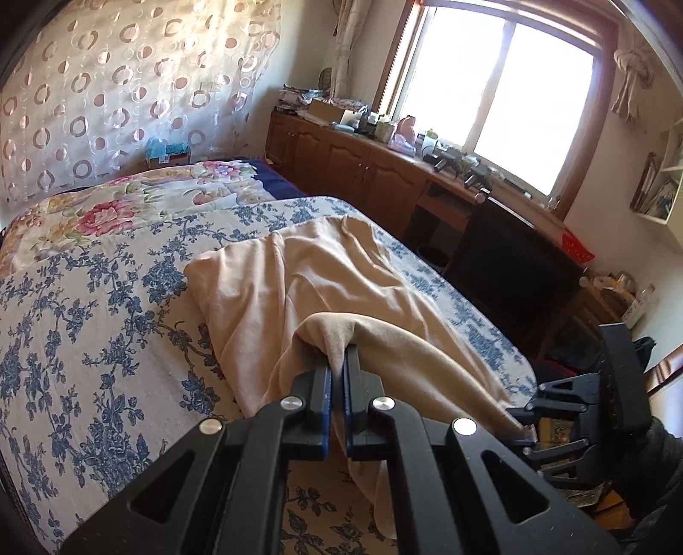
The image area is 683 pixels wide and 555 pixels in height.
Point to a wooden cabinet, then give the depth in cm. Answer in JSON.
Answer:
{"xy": [359, 170], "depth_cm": 145.9}

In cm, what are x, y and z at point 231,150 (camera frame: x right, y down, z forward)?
(-87.6, -108.3, 181.0)

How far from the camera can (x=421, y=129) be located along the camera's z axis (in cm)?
141.9

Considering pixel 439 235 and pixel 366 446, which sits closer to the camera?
pixel 366 446

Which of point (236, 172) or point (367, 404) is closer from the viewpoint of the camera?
point (367, 404)

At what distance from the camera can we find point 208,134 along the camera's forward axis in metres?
1.581

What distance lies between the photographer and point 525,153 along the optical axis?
1158mm

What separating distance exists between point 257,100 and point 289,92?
0.268m

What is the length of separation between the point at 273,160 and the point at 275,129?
0.280 meters

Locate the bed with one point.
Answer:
(85, 324)

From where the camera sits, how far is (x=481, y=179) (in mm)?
1147

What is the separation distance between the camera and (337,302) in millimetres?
219

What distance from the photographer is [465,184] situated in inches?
45.09

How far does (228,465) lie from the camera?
2.24 inches

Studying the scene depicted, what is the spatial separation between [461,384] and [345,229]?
0.232 m

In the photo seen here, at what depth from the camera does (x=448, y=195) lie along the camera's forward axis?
1226 mm

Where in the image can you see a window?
(494, 85)

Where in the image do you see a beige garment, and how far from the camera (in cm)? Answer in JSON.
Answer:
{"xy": [306, 277], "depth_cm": 23.6}

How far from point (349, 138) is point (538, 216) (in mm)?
1215

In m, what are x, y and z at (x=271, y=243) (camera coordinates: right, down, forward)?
(-0.072, -0.043, 0.272)
